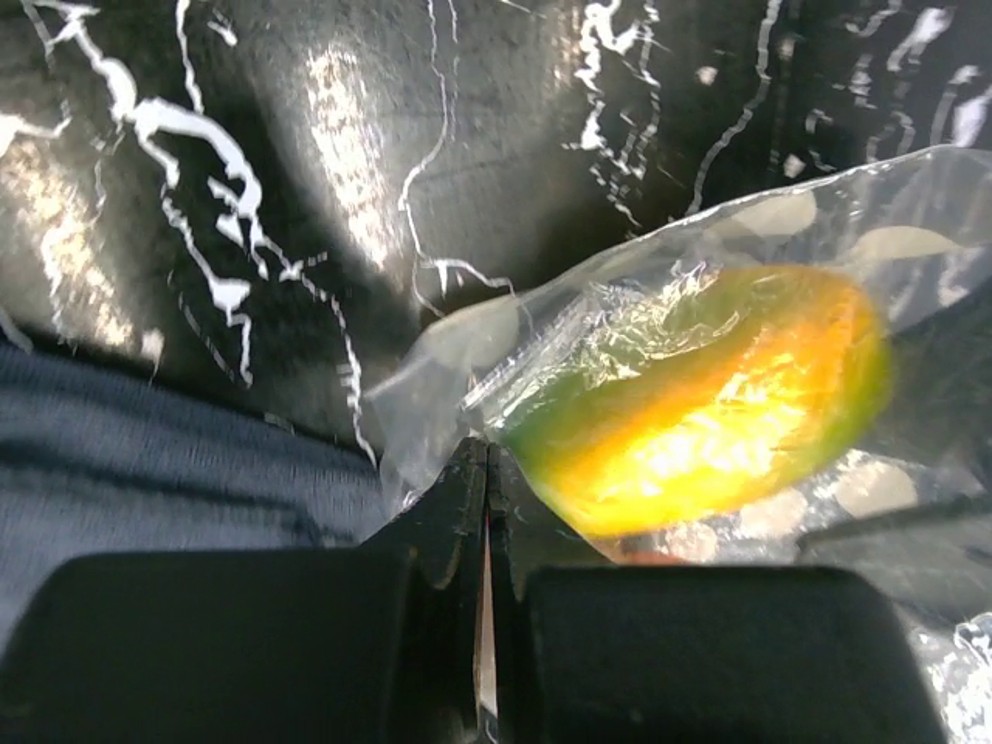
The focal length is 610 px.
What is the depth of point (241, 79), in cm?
11.9
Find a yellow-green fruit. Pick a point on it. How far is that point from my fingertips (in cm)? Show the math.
Where the fingertips would meet: pixel (490, 456), depth: about 14.9 cm
Yellow-green fruit: pixel (769, 378), depth: about 14.8 cm
Forward = object depth - fingertip depth = 14.8 - 14.9 = -0.1 cm
Right of the fingertips: about 6.9 cm
Down from the fingertips: about -1.9 cm
Distance = sqrt(forward^2 + right^2 + down^2) = sqrt((-0.1)^2 + 6.9^2 + (-1.9)^2) = 7.2 cm
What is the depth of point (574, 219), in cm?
16.6
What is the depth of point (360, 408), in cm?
16.8
